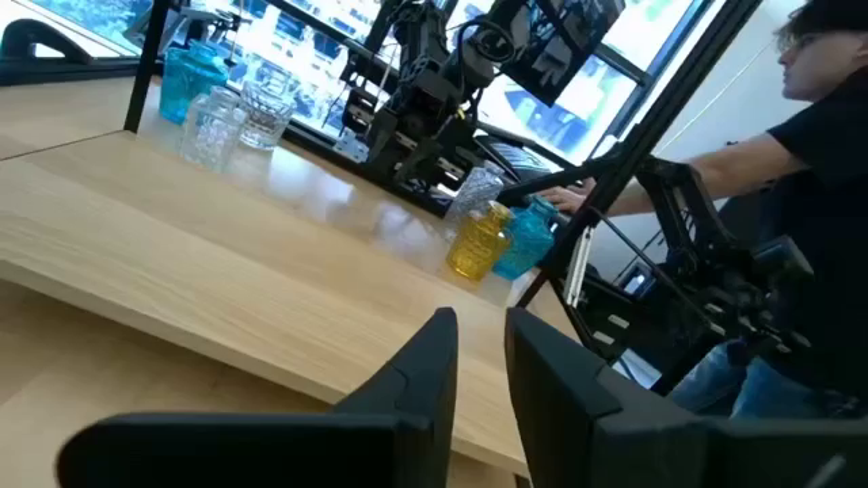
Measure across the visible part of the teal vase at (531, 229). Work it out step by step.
Real size ≈ 12.9 cm
Edge pixels: (514, 278), (543, 199)
Size in the image = √((543 - 514)² + (278 - 199)²) = 84 px
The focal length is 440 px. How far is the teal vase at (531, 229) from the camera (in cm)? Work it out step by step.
Distance = focal length × real size / size in the image = 440 × 12.9 / 84 = 67.6 cm
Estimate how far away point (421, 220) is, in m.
0.71
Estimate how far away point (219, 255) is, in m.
0.29
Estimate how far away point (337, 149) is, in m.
0.75
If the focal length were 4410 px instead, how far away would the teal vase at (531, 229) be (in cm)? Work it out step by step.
Distance = focal length × real size / size in the image = 4410 × 12.9 / 84 = 677.2 cm
